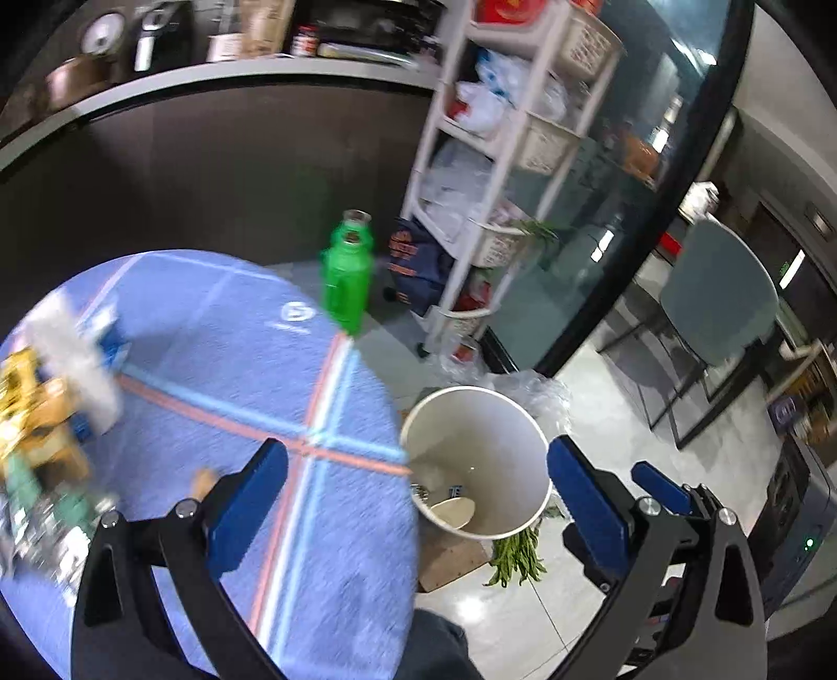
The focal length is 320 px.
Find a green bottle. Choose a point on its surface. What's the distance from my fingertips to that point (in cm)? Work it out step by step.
Where the fingertips would meet: pixel (418, 431), depth ≈ 13.1 cm
Green bottle: pixel (346, 278), depth ≈ 84.6 cm
Forward = object depth - fingertip depth = 84.6 - 13.1 = 71.5 cm
Right of the fingertips ≈ -19.8 cm
Down from the fingertips ≈ -22.5 cm
Straight-line distance = √(forward² + right² + down²) = √(71.5² + (-19.8)² + (-22.5)²) = 77.5 cm
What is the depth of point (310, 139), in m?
0.81
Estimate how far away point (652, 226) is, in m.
0.54
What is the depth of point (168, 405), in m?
0.20
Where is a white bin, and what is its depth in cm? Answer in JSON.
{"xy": [473, 460], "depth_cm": 50.9}
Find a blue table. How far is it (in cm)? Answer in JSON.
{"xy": [219, 366], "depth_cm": 24.1}
